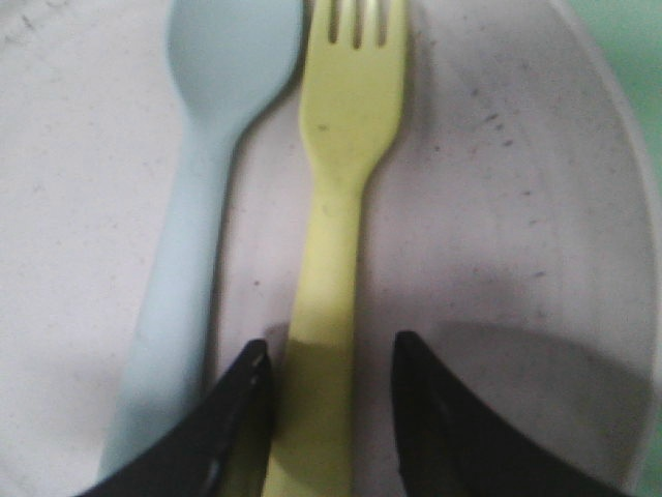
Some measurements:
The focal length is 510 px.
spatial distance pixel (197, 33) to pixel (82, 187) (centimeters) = 5.0
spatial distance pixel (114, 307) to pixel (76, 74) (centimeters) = 6.2
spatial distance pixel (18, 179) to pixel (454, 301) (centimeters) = 11.8
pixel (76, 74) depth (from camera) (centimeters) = 13.6
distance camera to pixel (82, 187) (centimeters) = 13.4
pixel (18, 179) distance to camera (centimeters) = 13.4
